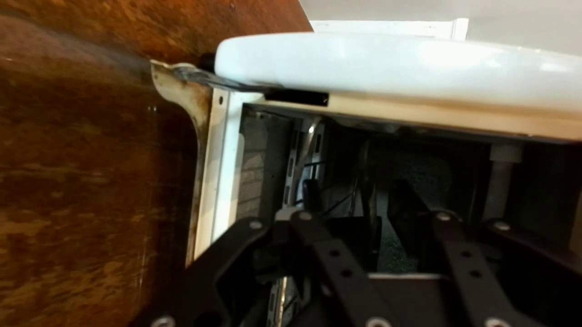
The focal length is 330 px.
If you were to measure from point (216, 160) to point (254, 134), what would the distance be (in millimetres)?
55

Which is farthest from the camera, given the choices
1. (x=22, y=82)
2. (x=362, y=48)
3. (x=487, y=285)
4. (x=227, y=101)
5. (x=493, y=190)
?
(x=493, y=190)

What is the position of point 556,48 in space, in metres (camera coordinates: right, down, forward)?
(1.464, -0.646, 1.859)

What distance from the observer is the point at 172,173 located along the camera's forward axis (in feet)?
0.579

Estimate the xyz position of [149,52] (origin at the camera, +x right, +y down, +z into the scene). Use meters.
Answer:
(-0.065, -0.051, 0.151)

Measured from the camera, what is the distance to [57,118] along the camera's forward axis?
118 millimetres

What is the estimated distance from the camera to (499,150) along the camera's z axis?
0.212 metres

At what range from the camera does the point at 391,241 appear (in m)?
0.363

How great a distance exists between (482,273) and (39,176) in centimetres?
14.2

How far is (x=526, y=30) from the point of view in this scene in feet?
5.883

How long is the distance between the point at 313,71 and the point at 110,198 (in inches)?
4.04

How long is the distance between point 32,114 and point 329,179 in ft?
0.737

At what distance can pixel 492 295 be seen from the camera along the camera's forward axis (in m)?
0.078

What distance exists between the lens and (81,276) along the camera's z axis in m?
0.136

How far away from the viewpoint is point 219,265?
0.096 m

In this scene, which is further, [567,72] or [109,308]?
[109,308]

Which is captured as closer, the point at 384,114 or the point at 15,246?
the point at 15,246
